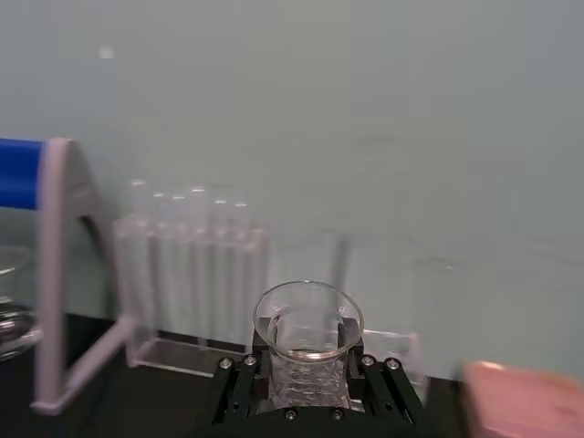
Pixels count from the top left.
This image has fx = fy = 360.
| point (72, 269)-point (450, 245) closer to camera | Point (450, 245). |
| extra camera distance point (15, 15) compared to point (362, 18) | 70 mm. |
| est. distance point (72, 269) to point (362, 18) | 494 mm. |
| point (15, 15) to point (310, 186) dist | 389 mm. |
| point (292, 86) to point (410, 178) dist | 156 mm. |
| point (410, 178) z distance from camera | 378 mm. |
